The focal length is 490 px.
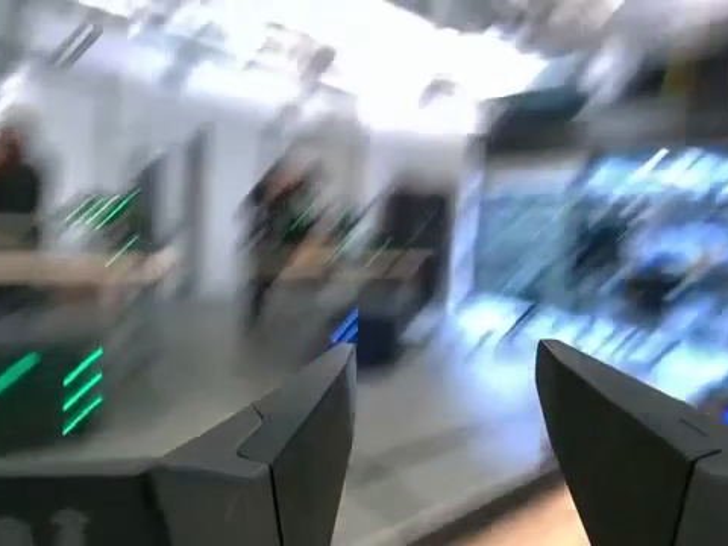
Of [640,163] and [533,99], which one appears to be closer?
[640,163]

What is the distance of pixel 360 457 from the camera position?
96.89 inches

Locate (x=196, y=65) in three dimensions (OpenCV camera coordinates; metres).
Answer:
(-1.401, -1.739, 4.232)

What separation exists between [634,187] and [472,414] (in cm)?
242.8

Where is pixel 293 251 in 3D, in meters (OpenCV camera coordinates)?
(-0.520, -0.163, 3.727)

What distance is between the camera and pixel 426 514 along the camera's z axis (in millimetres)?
1982

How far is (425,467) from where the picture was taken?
93.85 inches

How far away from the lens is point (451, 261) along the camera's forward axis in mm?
4811

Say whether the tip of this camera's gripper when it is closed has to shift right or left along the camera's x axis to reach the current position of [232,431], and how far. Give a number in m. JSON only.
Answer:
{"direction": "left", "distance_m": 0.036}

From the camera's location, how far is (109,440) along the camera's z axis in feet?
8.258

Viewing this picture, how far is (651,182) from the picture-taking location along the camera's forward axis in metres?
3.912

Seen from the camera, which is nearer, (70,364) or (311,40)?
(70,364)

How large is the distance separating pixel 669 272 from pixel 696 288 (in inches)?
9.27

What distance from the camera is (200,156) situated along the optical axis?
434.7 cm

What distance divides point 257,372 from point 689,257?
351.7 cm

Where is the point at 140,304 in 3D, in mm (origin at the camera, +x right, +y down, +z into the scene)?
(-1253, 176, 2847)

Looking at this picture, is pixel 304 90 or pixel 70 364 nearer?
pixel 70 364

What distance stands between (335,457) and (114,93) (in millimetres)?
4732

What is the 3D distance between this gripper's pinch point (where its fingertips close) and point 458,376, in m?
3.980

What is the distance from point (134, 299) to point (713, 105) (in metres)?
4.345

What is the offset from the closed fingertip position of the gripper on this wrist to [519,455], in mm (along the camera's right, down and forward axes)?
(823, 968, 2474)

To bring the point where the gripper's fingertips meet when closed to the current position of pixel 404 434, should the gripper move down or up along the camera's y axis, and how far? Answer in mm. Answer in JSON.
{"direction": "down", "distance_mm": 896}

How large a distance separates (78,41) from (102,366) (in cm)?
267.3

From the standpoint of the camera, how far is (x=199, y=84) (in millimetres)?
4259

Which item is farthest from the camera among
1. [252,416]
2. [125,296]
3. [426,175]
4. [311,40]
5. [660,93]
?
[426,175]

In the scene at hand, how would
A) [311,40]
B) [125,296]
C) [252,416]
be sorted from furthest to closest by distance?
[311,40]
[125,296]
[252,416]

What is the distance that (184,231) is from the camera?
438.1cm
